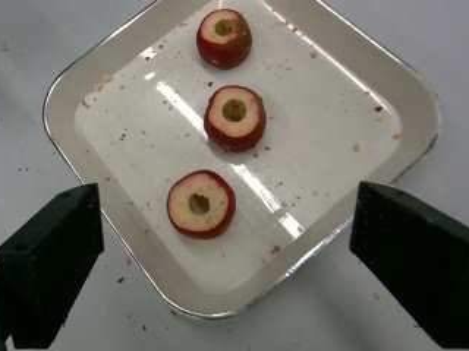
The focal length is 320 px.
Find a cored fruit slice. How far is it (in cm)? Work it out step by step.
Pixel: (201, 195)
Endpoints: (177, 229), (225, 182)
Apparent size = √((225 − 177)² + (229 − 182)²) = 67 px
True size ≈ 2.9 cm
Depth = focal length × true size / apparent size = 320 × 2.9 / 67 = 13.9 cm
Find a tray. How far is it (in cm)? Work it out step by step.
Pixel: (352, 130)
Endpoints: (111, 227), (354, 26)
Apparent size = √((354 − 111)² + (227 − 26)²) = 315 px
True size ≈ 14.9 cm
Depth = focal length × true size / apparent size = 320 × 14.9 / 315 = 15.1 cm
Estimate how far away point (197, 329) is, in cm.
14.2
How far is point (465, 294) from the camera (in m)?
0.06
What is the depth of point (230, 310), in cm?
12.5
